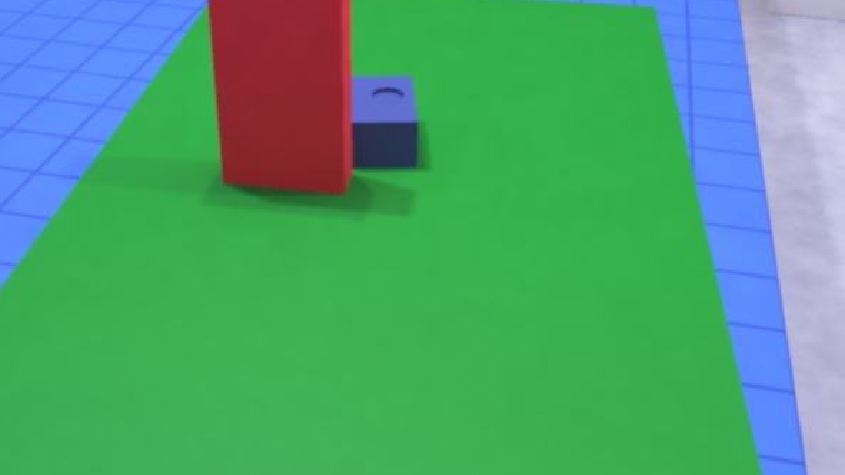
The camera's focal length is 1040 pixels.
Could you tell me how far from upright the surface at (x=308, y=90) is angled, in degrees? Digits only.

0

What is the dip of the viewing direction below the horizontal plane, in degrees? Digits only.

36

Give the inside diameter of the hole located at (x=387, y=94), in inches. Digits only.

0.9

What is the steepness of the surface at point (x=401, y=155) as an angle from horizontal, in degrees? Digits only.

90

